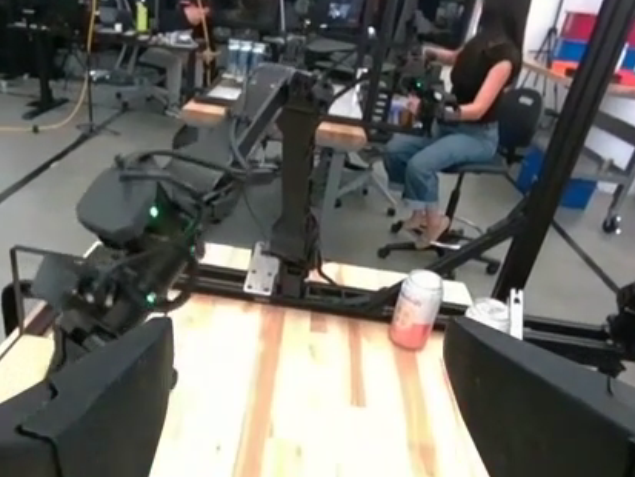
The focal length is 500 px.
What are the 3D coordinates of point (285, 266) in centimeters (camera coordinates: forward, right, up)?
(87.1, -5.9, -5.0)

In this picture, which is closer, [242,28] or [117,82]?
[242,28]

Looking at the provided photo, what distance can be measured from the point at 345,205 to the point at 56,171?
1.967 m

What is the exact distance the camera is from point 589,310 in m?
2.619

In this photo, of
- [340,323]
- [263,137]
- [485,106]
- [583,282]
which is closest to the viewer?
[263,137]

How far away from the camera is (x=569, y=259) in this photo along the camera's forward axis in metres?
3.133

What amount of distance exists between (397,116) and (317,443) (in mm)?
2117

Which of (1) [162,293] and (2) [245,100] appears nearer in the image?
(1) [162,293]

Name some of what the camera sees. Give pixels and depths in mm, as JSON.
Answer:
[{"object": "person", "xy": [466, 110], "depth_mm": 2433}]

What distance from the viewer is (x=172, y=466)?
556 millimetres

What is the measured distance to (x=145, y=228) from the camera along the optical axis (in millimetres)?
404

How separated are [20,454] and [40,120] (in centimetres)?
464.7

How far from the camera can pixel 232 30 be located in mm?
3678

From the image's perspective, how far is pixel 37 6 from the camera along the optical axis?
11.589 feet

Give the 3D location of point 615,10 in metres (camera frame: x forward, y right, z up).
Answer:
(0.705, 0.388, 0.299)

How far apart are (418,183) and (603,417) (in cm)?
259.7

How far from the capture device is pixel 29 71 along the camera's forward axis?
4309 mm

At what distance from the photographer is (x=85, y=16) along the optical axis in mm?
3576
